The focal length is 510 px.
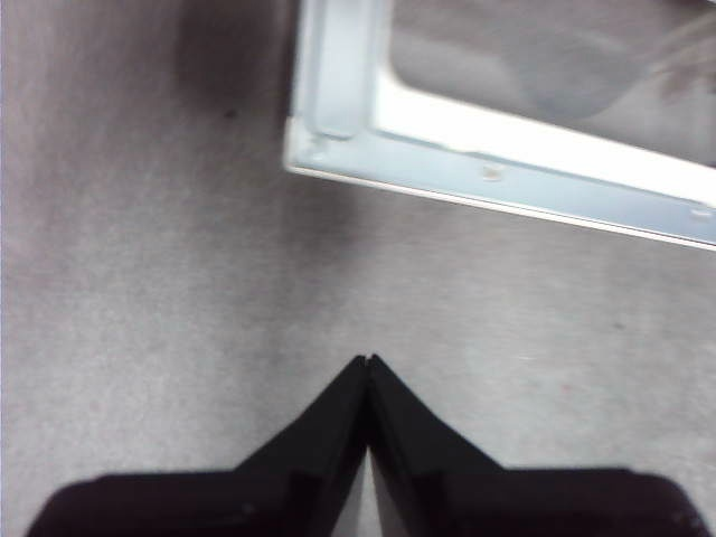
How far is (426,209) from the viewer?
244mm

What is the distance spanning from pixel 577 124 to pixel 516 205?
8.8cm

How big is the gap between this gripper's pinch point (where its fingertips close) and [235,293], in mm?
110

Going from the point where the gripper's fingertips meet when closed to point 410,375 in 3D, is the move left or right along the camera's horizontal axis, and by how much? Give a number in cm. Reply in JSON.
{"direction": "right", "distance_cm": 2.0}

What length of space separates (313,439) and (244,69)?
0.570ft

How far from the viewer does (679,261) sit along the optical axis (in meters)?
0.301

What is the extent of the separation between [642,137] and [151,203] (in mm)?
258

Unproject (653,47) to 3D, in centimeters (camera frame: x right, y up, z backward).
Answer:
(16.2, 12.5, -28.7)

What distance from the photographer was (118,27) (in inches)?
7.78

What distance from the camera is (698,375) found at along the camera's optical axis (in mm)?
311

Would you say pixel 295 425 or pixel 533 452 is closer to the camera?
pixel 295 425

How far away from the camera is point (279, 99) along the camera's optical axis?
219mm

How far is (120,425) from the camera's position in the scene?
0.202m

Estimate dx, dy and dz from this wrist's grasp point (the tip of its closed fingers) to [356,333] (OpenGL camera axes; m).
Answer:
(-0.006, 0.000, -0.111)

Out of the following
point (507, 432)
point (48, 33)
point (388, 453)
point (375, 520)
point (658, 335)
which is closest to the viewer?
point (388, 453)

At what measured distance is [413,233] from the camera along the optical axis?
0.243 meters

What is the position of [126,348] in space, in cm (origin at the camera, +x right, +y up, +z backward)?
(-9.5, -3.1, -20.2)

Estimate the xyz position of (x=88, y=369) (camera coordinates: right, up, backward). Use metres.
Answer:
(-0.107, -0.039, -0.198)

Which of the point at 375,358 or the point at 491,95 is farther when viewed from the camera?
the point at 491,95

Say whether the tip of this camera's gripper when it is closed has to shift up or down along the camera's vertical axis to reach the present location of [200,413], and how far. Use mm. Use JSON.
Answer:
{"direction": "down", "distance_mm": 30}

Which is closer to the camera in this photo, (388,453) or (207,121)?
(388,453)

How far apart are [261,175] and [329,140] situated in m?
0.044

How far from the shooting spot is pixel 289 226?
22.2cm

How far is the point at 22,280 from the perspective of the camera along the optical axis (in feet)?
0.621

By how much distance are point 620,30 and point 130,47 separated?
0.248 metres

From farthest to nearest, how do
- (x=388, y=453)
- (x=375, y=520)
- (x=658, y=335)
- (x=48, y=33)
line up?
(x=658, y=335) > (x=375, y=520) > (x=48, y=33) > (x=388, y=453)

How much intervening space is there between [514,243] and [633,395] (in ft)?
0.394
